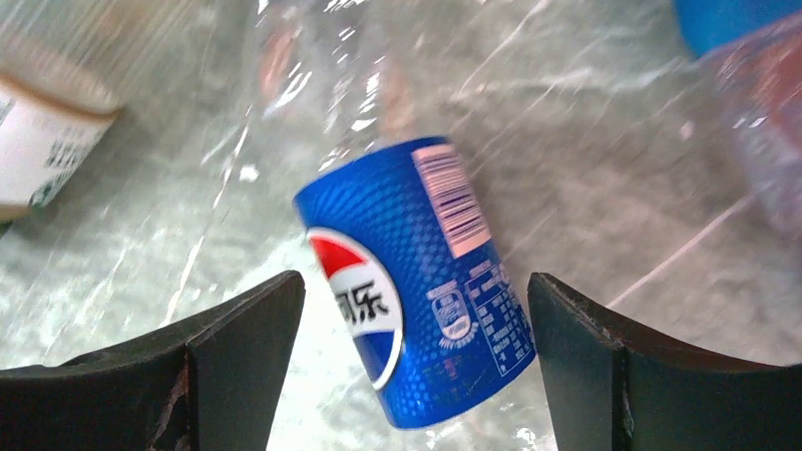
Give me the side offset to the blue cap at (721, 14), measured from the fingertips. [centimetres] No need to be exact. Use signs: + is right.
9
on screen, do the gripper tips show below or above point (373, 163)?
below
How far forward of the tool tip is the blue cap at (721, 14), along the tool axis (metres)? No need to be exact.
0.04
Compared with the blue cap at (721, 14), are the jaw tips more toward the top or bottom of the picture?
bottom
